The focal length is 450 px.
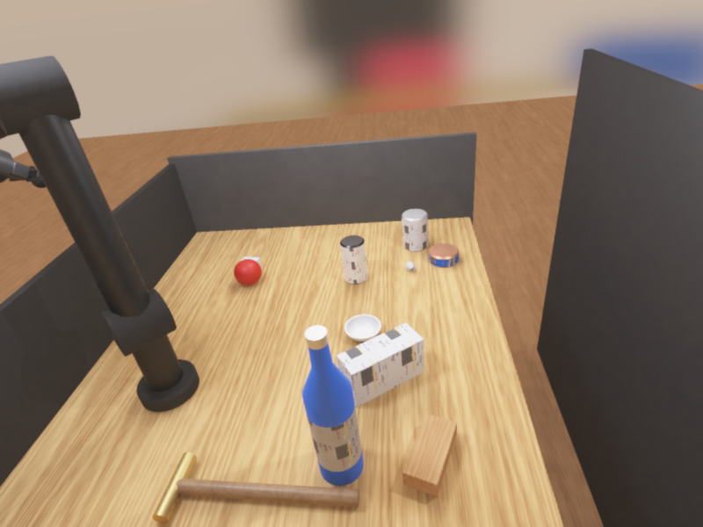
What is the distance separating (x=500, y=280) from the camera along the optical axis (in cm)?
219.8

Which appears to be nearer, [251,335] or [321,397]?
[321,397]

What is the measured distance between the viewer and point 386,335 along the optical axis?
90.1cm

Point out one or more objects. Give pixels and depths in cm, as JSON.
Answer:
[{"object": "hammer", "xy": [244, 491], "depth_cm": 72.2}, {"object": "block", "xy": [430, 454], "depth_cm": 73.2}, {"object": "bowl", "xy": [362, 328], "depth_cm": 105.9}, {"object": "can", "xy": [415, 230], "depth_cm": 128.6}]

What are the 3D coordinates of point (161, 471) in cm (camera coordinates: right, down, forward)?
(-33.9, 37.1, 79.6)

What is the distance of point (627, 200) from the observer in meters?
1.00

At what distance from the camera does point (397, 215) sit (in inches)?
58.90

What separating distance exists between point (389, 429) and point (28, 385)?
70.6cm

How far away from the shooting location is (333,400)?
2.091 ft

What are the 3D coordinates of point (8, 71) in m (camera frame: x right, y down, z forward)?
(-0.475, -0.266, 0.618)

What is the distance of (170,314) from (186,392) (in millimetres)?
181

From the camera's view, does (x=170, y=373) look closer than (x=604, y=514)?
Yes

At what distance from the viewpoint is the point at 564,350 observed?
1461 mm

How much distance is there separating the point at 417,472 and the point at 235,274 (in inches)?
29.49

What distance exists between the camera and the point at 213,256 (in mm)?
1440

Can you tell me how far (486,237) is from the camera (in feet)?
8.39

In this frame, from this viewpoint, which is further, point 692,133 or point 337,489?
point 692,133

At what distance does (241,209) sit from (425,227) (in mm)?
646
